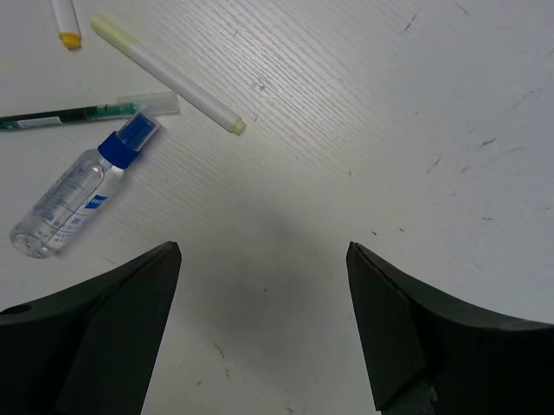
The depth at the white pen at (x=108, y=30) is nine inches.
The blue cap lies at roughly nine inches from the camera.
